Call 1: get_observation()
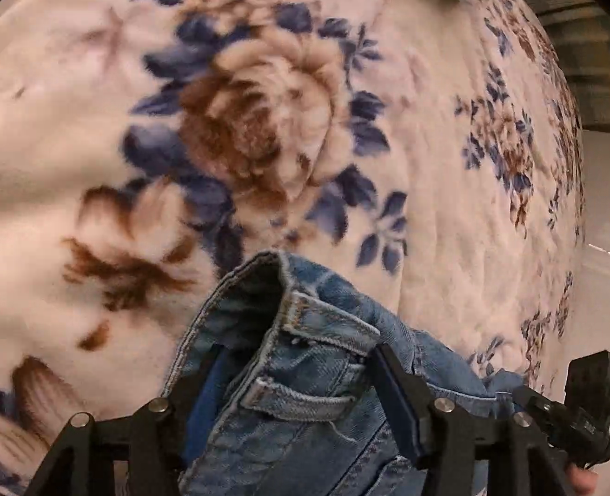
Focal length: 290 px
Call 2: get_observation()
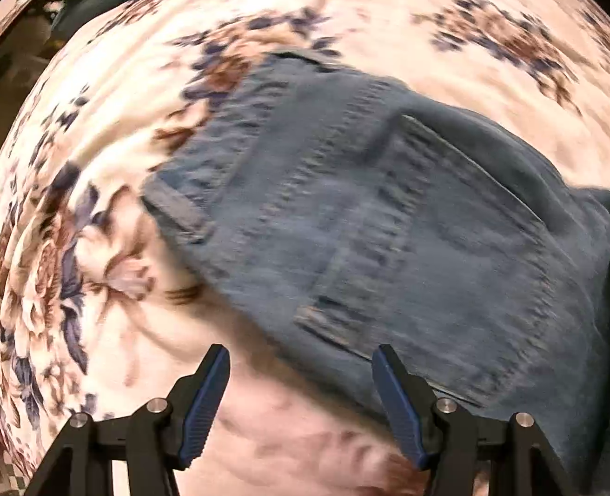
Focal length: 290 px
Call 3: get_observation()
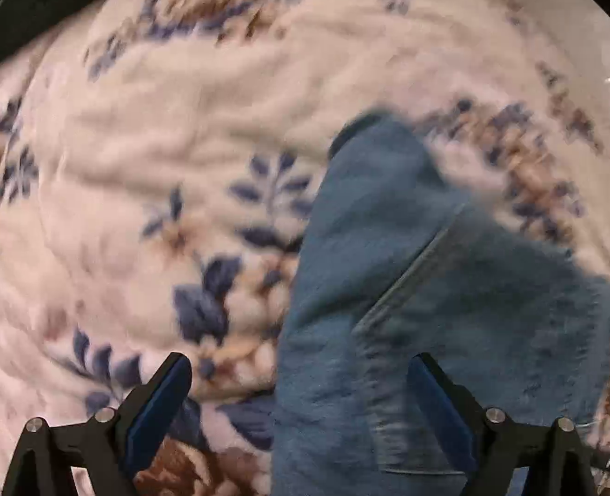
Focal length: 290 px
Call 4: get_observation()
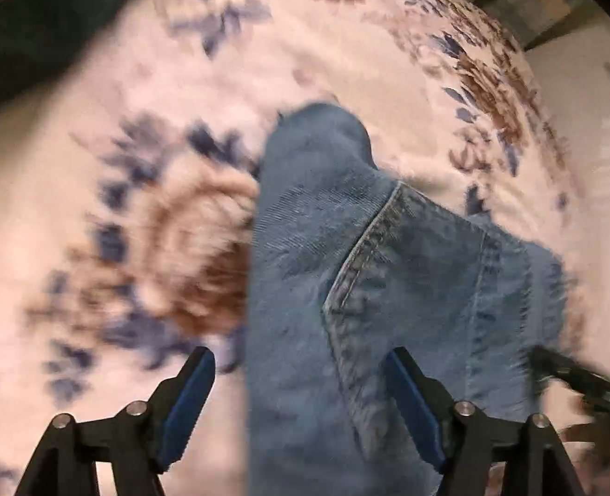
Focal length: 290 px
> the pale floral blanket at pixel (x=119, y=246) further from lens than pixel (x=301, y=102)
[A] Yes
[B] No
B
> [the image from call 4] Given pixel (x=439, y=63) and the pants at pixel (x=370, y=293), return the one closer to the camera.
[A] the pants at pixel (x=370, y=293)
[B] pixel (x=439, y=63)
A
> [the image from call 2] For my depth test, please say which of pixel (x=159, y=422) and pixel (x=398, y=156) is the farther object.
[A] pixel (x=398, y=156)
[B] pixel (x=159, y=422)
A
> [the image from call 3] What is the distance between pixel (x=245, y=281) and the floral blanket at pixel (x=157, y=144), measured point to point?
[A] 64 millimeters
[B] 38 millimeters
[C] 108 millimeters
C
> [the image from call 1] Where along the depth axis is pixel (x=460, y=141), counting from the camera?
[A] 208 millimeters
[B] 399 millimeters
A
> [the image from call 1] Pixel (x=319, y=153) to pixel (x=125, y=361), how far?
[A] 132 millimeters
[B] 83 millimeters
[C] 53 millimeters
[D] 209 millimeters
A
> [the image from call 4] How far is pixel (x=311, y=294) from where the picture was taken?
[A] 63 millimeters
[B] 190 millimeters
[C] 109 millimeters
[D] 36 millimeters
C
